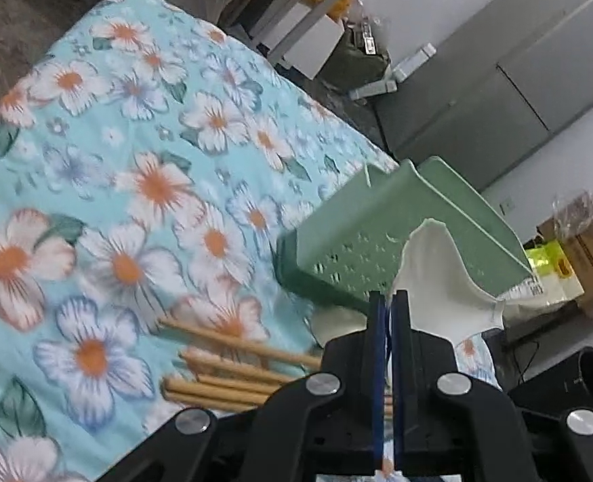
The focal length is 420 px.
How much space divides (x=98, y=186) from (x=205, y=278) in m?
0.090

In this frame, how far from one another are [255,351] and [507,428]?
0.686 ft

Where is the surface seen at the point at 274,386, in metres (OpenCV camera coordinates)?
(-0.017, 0.092, 0.256)

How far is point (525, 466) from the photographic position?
0.051 metres

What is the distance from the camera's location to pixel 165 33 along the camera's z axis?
387 millimetres

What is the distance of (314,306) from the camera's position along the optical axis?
0.336m

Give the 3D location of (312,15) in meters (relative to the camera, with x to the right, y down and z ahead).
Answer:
(0.018, -0.562, 0.945)

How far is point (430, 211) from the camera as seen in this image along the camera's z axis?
27.4 cm

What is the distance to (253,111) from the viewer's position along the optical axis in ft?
1.353

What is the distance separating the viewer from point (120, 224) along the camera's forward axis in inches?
9.19

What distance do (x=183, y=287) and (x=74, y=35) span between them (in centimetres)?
25.7

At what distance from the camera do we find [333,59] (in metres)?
1.919

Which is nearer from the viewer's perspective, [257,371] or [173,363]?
[173,363]

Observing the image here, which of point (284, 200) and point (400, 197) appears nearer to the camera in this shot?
point (400, 197)

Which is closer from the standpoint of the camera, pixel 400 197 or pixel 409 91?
pixel 400 197

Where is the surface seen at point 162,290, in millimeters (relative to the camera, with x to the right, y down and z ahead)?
(-78, 29, 230)

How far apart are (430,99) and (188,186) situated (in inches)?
78.27

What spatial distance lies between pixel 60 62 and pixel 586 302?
1.707m

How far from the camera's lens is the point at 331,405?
0.077 metres

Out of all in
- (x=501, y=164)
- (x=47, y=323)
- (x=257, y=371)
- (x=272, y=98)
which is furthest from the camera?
(x=501, y=164)

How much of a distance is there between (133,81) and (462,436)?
343 millimetres

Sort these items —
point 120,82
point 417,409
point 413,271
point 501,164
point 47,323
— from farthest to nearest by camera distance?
1. point 501,164
2. point 120,82
3. point 47,323
4. point 413,271
5. point 417,409

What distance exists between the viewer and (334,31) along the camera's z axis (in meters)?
1.726
